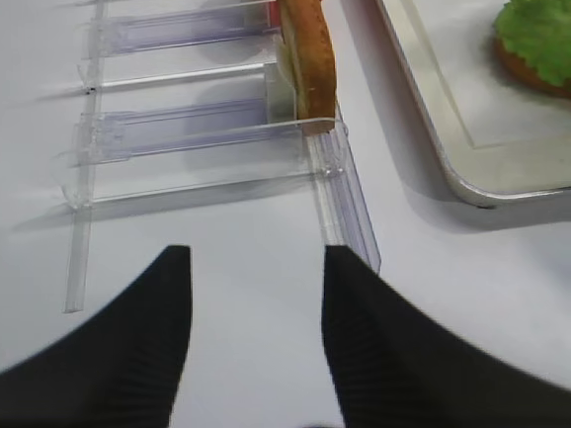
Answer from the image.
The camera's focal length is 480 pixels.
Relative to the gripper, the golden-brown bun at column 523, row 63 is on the right.
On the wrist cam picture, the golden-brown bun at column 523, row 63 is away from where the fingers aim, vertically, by 2 centimetres up.
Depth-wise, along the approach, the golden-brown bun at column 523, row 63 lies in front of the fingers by 21 centimetres.
